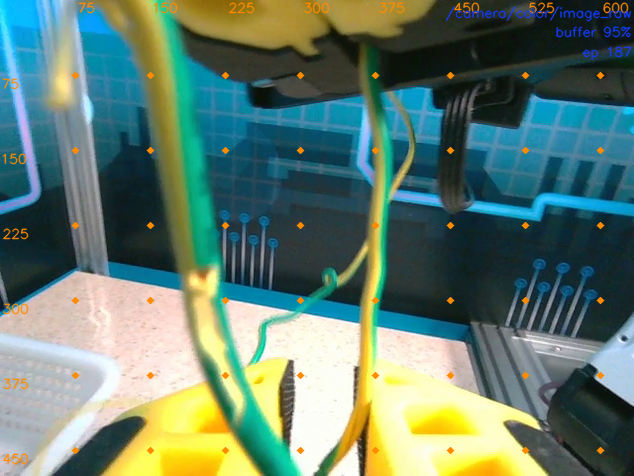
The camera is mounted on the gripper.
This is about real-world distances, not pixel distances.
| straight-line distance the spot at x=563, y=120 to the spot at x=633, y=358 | 360mm. |
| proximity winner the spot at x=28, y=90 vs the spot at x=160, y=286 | The spot at x=28, y=90. |
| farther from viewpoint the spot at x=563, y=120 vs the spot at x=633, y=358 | The spot at x=563, y=120. |
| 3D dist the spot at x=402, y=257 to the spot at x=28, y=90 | 644mm. |
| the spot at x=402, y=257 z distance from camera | 654mm. |
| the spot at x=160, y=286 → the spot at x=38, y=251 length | 207mm. |
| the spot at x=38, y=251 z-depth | 648mm. |
